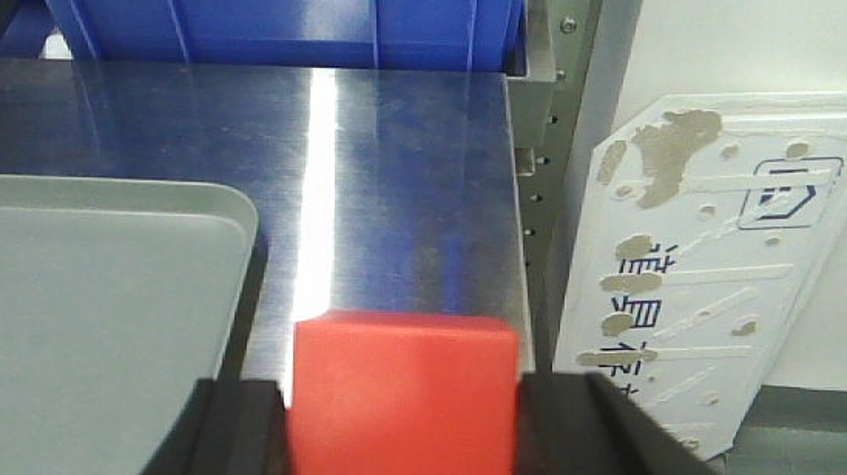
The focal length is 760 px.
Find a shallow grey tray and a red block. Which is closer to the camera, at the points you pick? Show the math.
Shallow grey tray: pixel (70, 304), depth ≈ 37.2 cm
Red block: pixel (403, 397), depth ≈ 10.9 cm
Depths: 10.9 < 37.2
Closer to the camera: red block
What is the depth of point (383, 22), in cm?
53.0
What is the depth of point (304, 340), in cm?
10.9
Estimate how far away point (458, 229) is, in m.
0.423
